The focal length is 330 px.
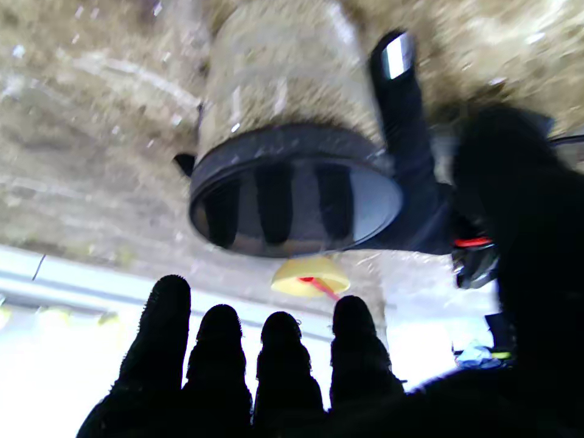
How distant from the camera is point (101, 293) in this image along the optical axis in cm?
54.4

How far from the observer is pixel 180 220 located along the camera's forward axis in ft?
1.147

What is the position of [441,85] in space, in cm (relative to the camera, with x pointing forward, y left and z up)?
(19.2, -8.7, 7.8)

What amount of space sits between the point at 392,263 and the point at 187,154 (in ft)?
1.019

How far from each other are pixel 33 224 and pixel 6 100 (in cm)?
21.4

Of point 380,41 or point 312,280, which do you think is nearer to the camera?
point 380,41

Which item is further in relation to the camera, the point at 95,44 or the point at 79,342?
the point at 79,342

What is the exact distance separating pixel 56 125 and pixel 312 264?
28.8cm

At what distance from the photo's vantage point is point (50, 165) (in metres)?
0.262

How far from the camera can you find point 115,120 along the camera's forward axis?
8.52 inches

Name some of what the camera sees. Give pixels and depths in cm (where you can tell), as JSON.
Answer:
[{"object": "dark lid", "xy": [291, 194]}, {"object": "yellow bowl", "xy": [310, 271], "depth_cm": 39.9}]

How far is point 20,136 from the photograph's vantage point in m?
0.232

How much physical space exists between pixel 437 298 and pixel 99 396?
1.962ft

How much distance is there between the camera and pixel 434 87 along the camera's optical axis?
7.60 inches

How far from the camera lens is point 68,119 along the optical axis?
0.712ft

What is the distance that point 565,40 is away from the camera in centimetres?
16.6

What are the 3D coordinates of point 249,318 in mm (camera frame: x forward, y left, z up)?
(696, 89, -208)

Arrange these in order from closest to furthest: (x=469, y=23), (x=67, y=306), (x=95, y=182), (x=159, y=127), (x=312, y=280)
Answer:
(x=469, y=23)
(x=159, y=127)
(x=95, y=182)
(x=312, y=280)
(x=67, y=306)
